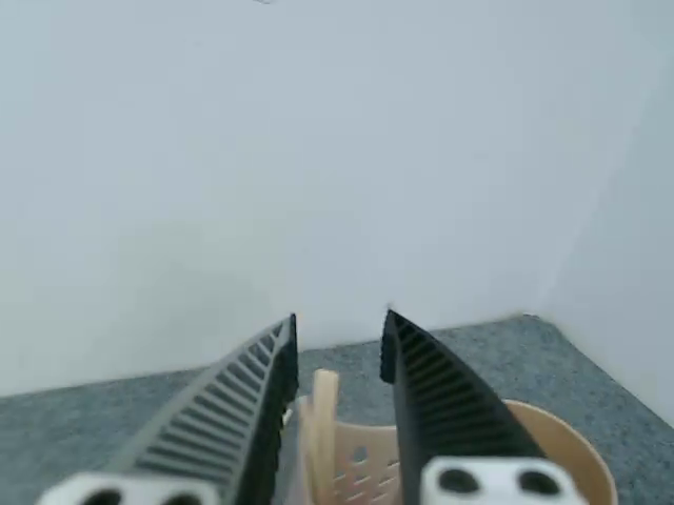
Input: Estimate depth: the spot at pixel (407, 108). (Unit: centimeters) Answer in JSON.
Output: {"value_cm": 42.7}
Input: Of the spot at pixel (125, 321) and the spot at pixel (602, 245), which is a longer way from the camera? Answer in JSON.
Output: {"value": "spot at pixel (602, 245)"}
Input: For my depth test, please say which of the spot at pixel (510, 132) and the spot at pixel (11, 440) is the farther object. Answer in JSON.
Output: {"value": "spot at pixel (510, 132)"}
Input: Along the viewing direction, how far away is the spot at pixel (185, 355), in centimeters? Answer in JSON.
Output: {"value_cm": 46.0}
